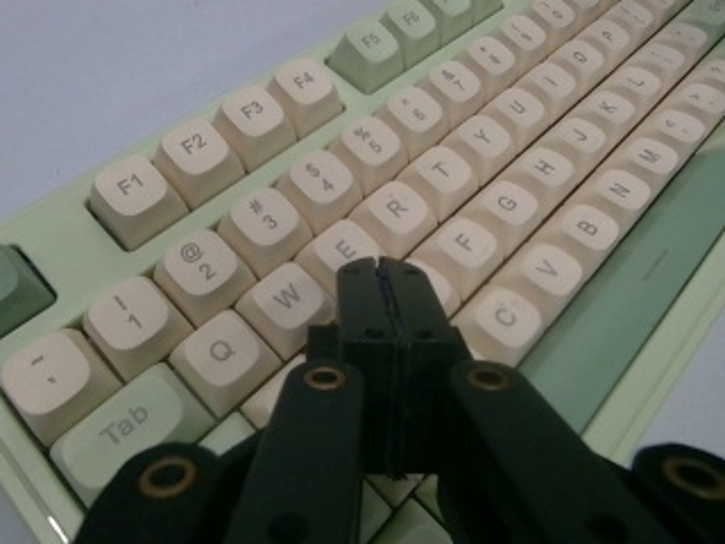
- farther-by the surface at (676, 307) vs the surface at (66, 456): 1.7 inches.
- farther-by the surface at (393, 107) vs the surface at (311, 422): 3.2 inches.
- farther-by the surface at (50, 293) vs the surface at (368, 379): 1.3 inches.
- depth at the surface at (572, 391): 4.4 inches.
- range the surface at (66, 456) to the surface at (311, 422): 2.3 inches.
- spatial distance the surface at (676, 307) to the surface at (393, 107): 3.6 inches.
